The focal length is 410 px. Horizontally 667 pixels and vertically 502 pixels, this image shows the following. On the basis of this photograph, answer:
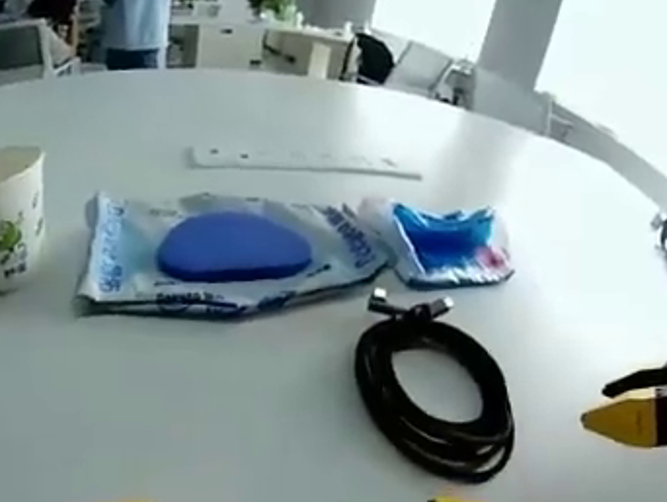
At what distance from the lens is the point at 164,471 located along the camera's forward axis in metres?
0.153

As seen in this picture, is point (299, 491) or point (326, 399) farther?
point (326, 399)

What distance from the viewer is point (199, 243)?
0.920ft

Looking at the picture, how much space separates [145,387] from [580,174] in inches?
48.18

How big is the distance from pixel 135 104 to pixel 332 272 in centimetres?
48.9

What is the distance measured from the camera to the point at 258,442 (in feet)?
0.590

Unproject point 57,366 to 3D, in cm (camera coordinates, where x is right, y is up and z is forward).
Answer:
(-14.8, -5.7, 18.0)

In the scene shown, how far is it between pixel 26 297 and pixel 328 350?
7.88 inches

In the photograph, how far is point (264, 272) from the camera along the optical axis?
0.907 ft

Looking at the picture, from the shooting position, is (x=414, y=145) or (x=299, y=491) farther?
(x=414, y=145)

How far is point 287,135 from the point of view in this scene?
55.1 cm

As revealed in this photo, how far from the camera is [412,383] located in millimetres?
237

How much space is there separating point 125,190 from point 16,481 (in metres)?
0.279

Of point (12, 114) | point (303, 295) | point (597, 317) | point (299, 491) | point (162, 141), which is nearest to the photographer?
point (299, 491)

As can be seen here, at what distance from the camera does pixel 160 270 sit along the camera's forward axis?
258 millimetres

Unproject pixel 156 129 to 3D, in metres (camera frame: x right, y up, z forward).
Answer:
(-0.222, 0.167, 0.491)

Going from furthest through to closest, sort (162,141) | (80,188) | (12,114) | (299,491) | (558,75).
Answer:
(558,75), (12,114), (162,141), (80,188), (299,491)

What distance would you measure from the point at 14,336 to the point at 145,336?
0.277 ft

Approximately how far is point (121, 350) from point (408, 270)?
0.705ft

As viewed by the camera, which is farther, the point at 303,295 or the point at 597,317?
the point at 597,317

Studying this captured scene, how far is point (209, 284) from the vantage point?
259mm

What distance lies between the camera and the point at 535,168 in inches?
33.07

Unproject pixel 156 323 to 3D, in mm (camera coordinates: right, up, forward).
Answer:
(-104, -40, 225)
